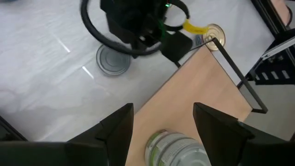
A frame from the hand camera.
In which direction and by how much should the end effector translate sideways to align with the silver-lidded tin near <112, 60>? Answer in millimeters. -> left by 99 mm
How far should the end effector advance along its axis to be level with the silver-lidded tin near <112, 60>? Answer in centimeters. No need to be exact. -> ~27 cm
